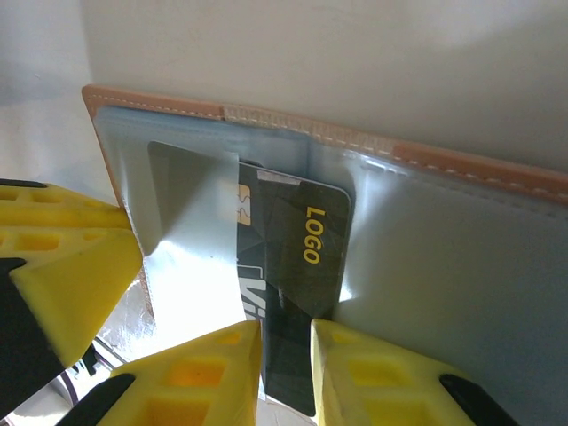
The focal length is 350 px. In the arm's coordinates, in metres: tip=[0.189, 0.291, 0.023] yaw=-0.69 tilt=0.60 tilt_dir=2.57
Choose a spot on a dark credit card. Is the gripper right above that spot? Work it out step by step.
Dark credit card: pixel (302, 257)
Spot straight below the gripper: (291, 332)
Gap right in the image ≈ 0.001 m
Gap up in the image ≈ 0.025 m
Image right, in the arm's axes = (cos(yaw), sin(yaw)) = (cos(-0.69), sin(-0.69)) = (0.771, -0.637)
Image up, in the arm's axes = (-sin(yaw), cos(yaw)) = (0.637, 0.771)
Move = gap right * image right + gap up * image up = 0.001 * (0.771, -0.637) + 0.025 * (0.637, 0.771) = (0.017, 0.019) m
Goal = tip + move = (0.189, 0.291) + (0.017, 0.019) = (0.206, 0.310) m
Length of the move = sqrt(0.017^2 + 0.019^2) = 0.025 m
Lined up (within 0.02 m)? 0.025 >= 0.02, so no
